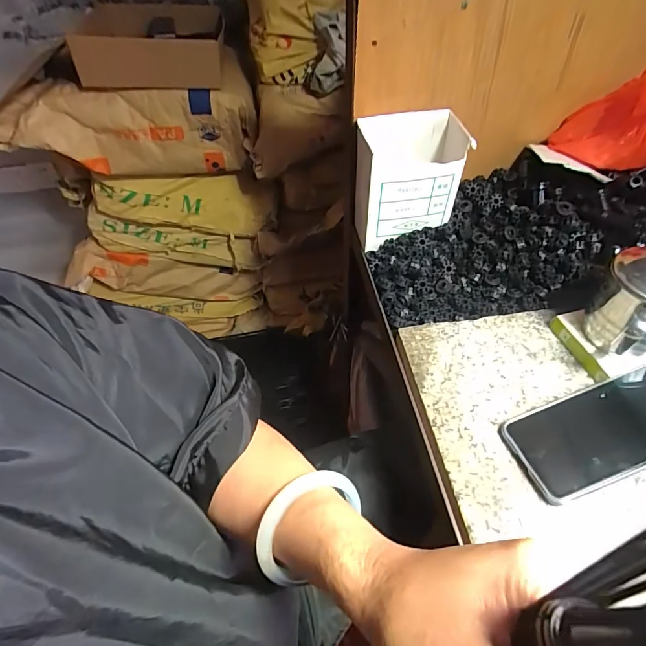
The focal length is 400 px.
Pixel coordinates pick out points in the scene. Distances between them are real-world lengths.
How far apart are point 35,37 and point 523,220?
140.3 centimetres

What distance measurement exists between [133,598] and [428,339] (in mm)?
343

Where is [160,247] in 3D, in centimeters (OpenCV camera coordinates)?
(-45.9, -21.2, 111.8)

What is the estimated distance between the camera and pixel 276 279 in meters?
1.236

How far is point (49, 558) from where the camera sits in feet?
0.495

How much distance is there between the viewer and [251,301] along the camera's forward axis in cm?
136.2

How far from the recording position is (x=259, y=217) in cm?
103.6

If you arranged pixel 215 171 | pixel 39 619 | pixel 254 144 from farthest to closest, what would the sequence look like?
pixel 215 171 > pixel 254 144 > pixel 39 619

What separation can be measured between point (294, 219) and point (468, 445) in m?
0.880

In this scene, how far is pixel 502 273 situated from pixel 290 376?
2.662 ft

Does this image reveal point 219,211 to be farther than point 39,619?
Yes

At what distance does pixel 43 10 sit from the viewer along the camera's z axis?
1.122m

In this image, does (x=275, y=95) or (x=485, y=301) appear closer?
(x=485, y=301)

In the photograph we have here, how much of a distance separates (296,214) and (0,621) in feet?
3.409

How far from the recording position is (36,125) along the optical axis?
80.9 centimetres

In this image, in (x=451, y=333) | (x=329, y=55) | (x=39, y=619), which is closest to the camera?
(x=39, y=619)

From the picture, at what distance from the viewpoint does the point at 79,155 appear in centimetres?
86.1

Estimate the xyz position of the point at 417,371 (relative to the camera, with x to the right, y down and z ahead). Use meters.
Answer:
(0.097, 0.050, 0.409)

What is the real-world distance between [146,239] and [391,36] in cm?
89.2

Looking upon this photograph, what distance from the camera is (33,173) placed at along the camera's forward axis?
141.7cm

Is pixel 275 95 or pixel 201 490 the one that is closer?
pixel 201 490

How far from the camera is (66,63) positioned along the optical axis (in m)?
0.891

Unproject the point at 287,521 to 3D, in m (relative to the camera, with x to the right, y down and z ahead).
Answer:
(-0.019, 0.109, 0.218)
